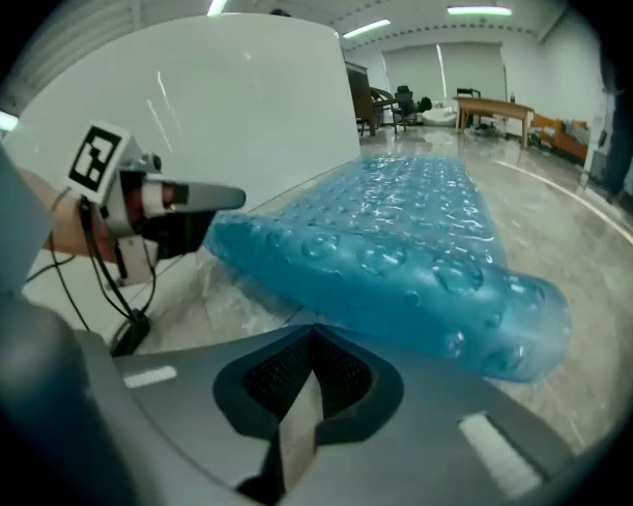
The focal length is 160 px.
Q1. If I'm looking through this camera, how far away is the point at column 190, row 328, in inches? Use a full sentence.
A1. The point at column 190, row 328 lies at roughly 6.6 in from the camera.

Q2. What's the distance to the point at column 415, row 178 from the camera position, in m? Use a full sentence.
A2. The point at column 415, row 178 lies at roughly 0.322 m from the camera.

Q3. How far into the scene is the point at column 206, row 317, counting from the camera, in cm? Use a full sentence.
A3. The camera is separated from the point at column 206, row 317 by 17.7 cm.

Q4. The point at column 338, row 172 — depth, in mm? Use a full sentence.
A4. Seen from the camera, the point at column 338, row 172 lies at a depth of 495 mm.

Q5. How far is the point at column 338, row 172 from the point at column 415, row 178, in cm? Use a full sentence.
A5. The direct distance between the point at column 338, row 172 and the point at column 415, row 178 works out to 25.7 cm.

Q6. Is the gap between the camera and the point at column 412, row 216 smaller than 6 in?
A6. No

